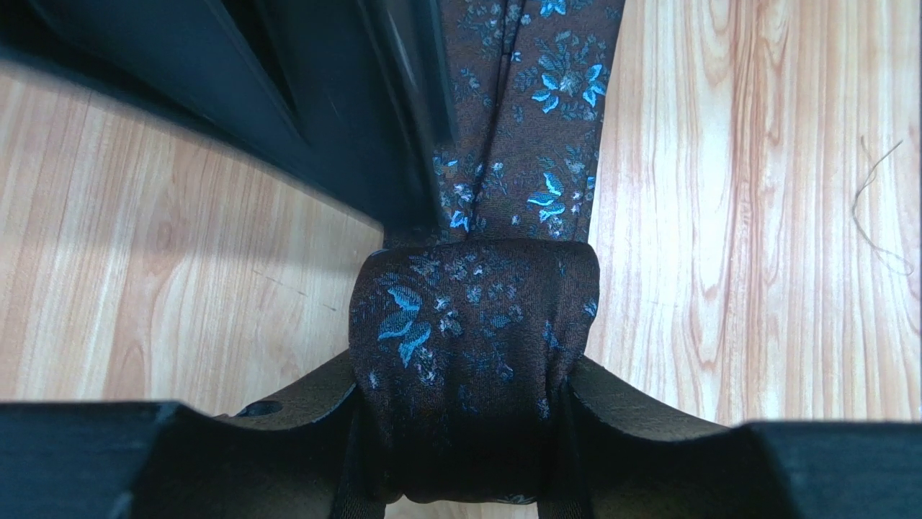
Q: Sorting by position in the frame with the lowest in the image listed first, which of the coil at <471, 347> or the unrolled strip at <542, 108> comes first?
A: The coil.
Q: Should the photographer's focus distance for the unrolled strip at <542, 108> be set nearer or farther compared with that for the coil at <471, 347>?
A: Farther.
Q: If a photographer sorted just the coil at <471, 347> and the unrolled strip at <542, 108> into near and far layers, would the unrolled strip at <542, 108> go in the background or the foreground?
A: The background.
